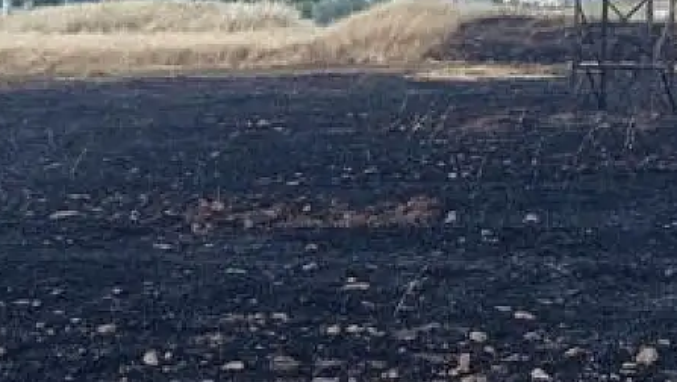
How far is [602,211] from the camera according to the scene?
11.9m

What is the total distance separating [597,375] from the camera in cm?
720

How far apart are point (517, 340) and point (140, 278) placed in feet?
9.96

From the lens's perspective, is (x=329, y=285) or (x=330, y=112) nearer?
(x=329, y=285)

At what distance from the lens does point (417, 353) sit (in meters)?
7.69

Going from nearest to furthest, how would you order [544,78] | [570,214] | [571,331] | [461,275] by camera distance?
[571,331] < [461,275] < [570,214] < [544,78]

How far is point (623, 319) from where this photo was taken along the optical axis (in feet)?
27.2

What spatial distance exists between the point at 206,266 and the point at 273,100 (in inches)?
504

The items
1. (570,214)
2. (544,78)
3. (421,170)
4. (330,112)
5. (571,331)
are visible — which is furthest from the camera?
(544,78)

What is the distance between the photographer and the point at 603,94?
19867mm

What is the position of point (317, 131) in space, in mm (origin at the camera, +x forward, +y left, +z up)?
(18298, 274, 791)

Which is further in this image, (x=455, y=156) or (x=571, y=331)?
(x=455, y=156)

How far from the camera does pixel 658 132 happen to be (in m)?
17.1

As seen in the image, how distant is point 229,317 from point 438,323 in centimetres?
128

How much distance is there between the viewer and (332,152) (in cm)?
1609

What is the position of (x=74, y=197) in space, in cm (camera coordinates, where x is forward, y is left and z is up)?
(1340, 249, -6)

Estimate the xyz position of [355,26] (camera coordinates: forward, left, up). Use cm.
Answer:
(3432, -42, 409)

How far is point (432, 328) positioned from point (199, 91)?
17370 millimetres

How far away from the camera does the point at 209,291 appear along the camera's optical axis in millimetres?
9244

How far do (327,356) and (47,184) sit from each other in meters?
7.32

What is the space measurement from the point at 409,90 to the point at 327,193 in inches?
445

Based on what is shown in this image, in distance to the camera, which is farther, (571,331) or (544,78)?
(544,78)

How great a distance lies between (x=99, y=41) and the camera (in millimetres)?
34872
